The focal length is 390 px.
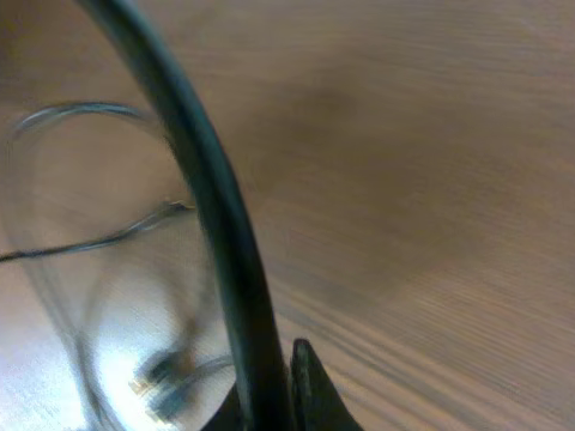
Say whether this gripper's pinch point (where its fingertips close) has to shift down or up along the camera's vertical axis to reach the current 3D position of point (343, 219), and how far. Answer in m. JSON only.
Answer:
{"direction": "up", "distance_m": 0.032}

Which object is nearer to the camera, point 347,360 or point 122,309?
point 347,360

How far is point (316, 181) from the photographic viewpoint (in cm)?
27.1

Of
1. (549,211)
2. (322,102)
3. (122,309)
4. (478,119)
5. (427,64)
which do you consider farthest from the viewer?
(122,309)

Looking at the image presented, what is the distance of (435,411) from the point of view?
18.9 cm

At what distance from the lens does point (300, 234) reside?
26.2cm

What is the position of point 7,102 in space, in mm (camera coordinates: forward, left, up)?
(453, 329, 133)

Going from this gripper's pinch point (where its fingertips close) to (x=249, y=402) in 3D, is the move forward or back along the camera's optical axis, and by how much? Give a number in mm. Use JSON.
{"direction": "back", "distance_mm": 33}

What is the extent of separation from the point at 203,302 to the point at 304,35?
0.769 ft

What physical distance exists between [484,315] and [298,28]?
0.271m

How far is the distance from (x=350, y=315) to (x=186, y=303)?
127 mm

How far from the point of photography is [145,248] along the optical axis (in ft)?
1.082

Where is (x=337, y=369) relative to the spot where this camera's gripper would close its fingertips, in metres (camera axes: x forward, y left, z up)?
(0.124, -0.028, -0.052)

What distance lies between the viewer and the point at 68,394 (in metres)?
0.314

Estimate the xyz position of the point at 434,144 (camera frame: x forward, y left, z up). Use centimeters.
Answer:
(23.9, -9.1, 4.4)

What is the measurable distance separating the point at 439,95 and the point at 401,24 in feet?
0.240

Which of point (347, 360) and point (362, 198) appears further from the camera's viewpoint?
point (362, 198)

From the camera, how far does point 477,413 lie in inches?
7.12

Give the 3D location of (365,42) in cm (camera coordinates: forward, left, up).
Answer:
(29.5, -6.0, 13.2)

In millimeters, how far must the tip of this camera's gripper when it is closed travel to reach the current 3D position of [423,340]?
133

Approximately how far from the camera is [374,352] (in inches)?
8.37

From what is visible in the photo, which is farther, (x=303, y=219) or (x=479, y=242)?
(x=303, y=219)

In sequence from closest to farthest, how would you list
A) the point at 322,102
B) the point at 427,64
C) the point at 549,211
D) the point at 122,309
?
the point at 549,211, the point at 427,64, the point at 322,102, the point at 122,309

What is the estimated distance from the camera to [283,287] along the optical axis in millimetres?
254

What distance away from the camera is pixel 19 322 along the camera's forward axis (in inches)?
14.98

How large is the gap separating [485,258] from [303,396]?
0.171 metres
